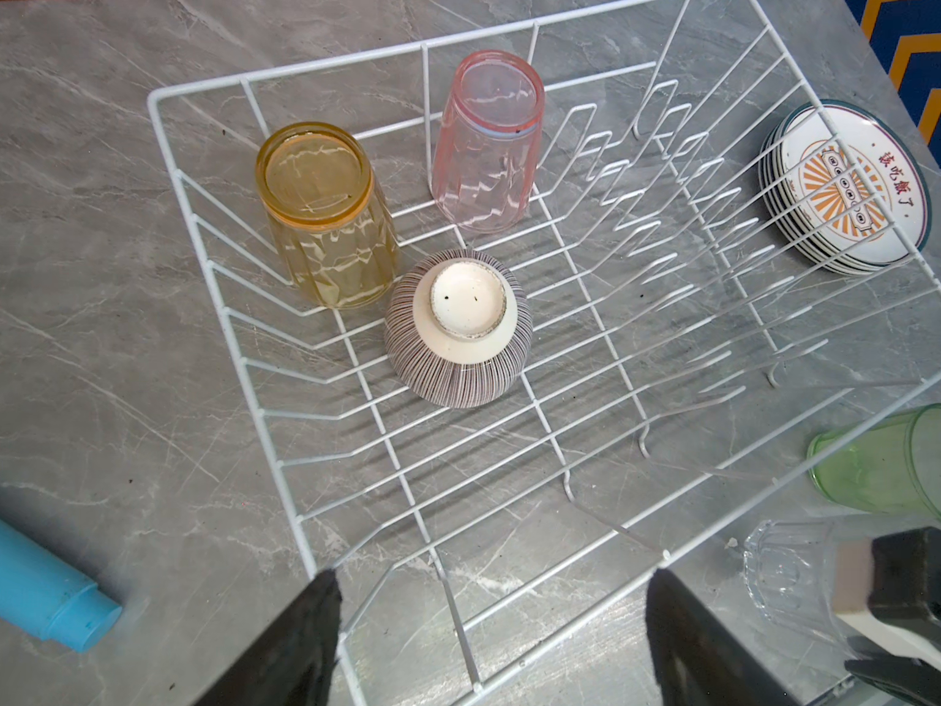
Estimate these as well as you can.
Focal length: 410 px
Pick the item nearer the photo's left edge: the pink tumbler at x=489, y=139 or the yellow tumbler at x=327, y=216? the yellow tumbler
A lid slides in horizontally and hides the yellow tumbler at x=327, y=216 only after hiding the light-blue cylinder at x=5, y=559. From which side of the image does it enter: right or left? left
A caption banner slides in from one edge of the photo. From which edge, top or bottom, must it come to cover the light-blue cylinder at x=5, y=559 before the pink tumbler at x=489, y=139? bottom
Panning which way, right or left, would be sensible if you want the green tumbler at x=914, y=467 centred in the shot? right
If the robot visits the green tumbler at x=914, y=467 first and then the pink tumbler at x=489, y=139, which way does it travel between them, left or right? left
